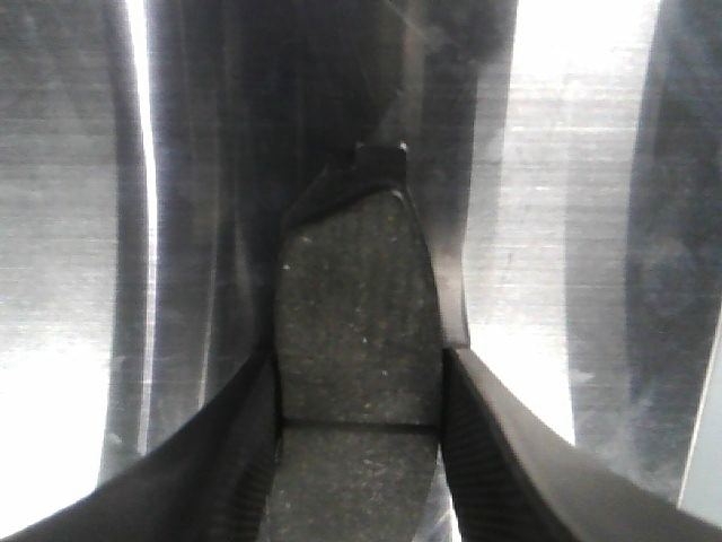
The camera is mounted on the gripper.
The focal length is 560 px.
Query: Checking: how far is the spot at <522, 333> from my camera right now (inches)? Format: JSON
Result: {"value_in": 4.9}
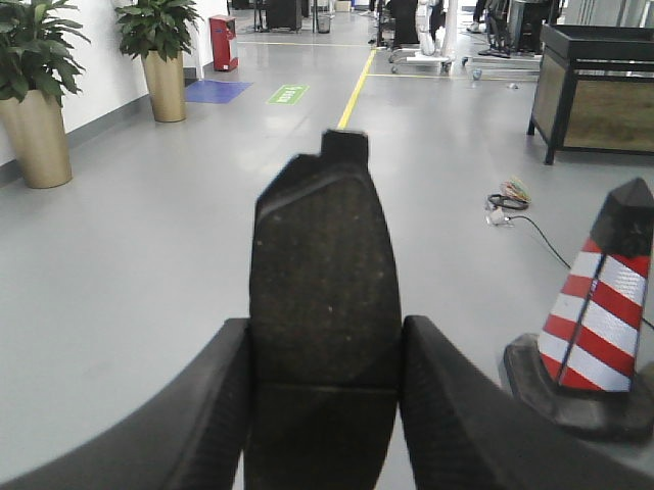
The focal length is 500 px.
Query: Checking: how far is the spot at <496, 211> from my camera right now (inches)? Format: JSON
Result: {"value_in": 99.7}
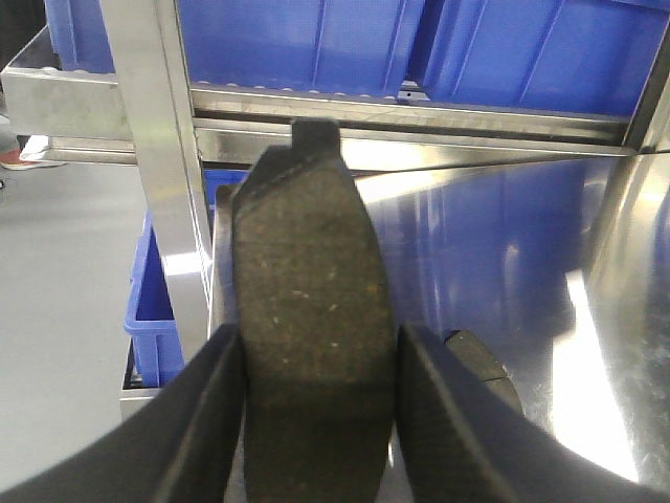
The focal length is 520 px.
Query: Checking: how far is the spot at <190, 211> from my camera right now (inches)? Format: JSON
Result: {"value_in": 23.7}
